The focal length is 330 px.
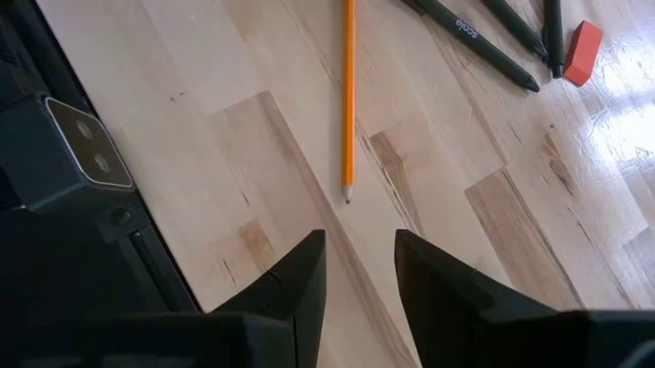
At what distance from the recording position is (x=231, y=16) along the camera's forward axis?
0.675 feet

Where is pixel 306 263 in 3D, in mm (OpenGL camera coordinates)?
(-7, -19, -79)

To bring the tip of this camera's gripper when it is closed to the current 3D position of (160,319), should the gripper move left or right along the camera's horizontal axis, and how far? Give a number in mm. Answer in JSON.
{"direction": "left", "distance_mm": 29}

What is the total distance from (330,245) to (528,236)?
5.81 inches

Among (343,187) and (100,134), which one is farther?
(343,187)

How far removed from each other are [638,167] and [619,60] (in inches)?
3.60

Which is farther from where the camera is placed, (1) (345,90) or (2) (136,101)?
(1) (345,90)

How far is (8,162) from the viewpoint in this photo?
126 millimetres

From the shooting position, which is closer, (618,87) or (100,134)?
(100,134)

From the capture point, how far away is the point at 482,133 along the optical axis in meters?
0.239

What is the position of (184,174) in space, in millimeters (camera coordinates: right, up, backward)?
(-85, 6, -189)

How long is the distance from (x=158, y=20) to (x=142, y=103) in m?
0.052

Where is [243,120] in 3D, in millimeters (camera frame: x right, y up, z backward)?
(-55, 39, -200)

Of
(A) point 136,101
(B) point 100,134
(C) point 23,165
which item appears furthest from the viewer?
(A) point 136,101

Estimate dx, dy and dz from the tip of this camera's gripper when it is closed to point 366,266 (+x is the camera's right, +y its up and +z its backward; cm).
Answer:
(1.0, -3.3, -9.9)

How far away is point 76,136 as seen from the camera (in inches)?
5.53

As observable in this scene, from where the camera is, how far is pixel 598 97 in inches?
10.58

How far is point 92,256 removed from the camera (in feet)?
0.567

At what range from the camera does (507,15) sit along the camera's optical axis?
245 millimetres

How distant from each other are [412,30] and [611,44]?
18.4 cm

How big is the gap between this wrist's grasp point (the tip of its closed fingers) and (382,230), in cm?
10.6

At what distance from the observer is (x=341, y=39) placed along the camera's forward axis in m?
0.221

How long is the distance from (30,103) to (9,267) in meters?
0.092

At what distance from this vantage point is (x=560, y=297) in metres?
0.240

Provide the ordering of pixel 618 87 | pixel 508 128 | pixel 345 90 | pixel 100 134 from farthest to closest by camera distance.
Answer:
pixel 618 87
pixel 508 128
pixel 345 90
pixel 100 134

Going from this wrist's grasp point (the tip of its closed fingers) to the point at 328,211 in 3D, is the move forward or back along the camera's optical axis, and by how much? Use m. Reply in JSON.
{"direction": "forward", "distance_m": 0.097}

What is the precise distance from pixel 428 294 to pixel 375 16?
0.683 ft
